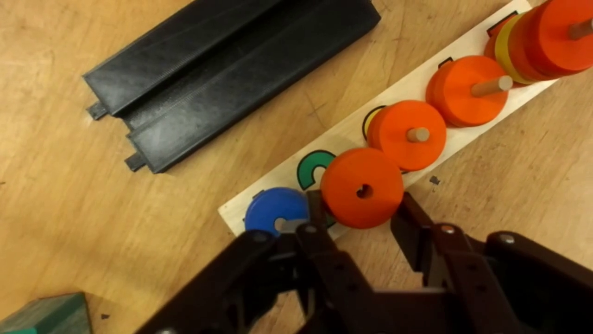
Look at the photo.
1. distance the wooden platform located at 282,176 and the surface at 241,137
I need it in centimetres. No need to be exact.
3
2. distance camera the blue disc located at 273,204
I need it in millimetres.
171
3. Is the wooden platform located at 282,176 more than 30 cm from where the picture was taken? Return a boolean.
false
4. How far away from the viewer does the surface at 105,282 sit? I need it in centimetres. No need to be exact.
19
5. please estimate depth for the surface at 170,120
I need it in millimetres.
180
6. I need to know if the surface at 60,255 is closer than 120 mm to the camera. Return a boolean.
false
